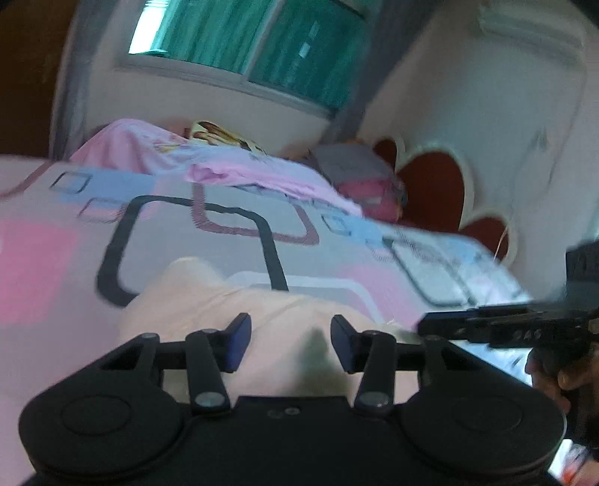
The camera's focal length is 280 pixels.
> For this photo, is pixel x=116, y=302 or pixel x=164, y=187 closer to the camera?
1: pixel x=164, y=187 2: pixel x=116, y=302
2: pixel x=116, y=302
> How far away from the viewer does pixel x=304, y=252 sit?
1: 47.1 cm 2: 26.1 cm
1: 47.1 cm
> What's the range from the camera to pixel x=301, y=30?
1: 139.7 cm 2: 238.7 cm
1: 139.7 cm
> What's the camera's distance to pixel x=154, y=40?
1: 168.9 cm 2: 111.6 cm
2: 111.6 cm
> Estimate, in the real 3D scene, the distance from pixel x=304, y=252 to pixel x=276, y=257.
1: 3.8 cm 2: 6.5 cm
2: 6.5 cm
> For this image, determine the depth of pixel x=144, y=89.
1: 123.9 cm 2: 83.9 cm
1: 123.9 cm
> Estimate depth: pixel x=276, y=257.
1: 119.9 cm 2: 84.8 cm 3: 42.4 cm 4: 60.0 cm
3: 42.4 cm
